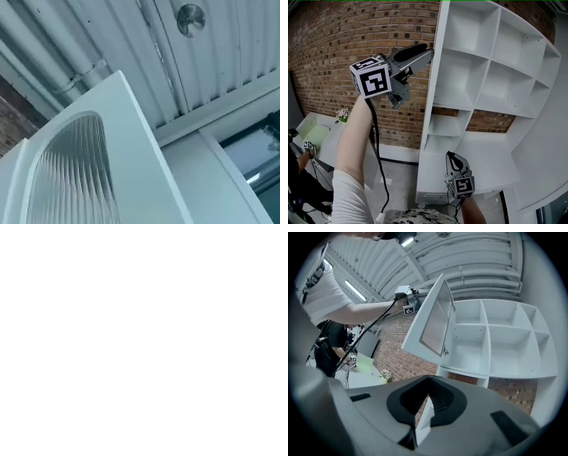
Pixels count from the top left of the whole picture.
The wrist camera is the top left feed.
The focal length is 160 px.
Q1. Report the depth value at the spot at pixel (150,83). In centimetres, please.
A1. It's roughly 155.9 centimetres from the lens.

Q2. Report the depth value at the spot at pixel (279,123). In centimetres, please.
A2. It's roughly 165.3 centimetres from the lens.

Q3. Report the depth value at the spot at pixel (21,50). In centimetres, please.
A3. It's roughly 77.5 centimetres from the lens.

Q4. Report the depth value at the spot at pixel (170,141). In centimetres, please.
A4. It's roughly 173.5 centimetres from the lens.

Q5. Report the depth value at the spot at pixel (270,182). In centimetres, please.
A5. It's roughly 125.3 centimetres from the lens.

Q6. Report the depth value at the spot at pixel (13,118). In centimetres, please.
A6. It's roughly 72.7 centimetres from the lens.

